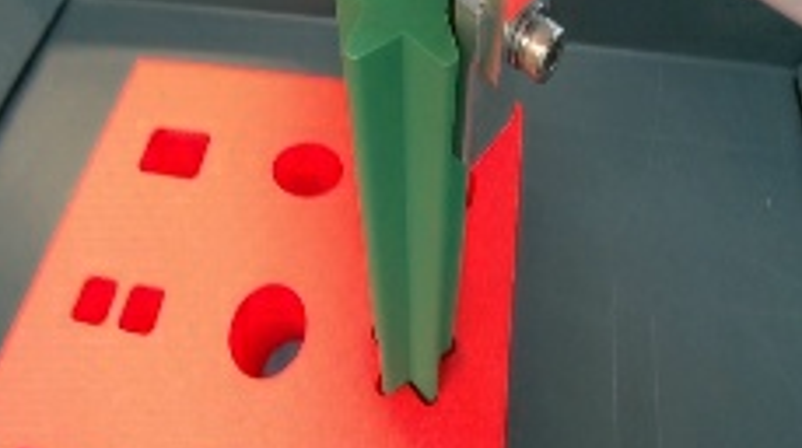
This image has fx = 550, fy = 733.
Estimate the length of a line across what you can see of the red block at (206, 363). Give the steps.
Physical span ≈ 22.8 cm
Opposite edges: (2, 352), (505, 380)
Apparent span = √((505 - 2)² + (380 - 352)²) = 504 px
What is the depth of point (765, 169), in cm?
33.1
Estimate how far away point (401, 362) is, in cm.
21.3
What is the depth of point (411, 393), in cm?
23.2
